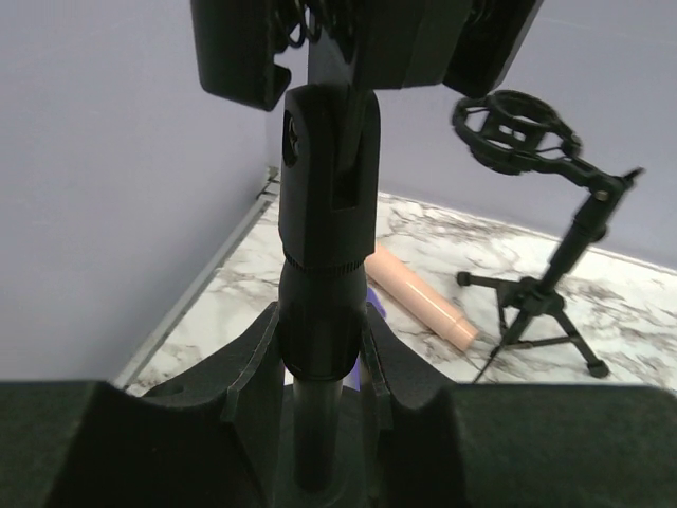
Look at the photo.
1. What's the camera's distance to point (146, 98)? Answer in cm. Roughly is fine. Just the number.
33
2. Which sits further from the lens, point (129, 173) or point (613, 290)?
point (613, 290)
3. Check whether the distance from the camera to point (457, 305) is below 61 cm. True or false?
True
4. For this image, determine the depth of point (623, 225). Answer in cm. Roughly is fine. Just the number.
51
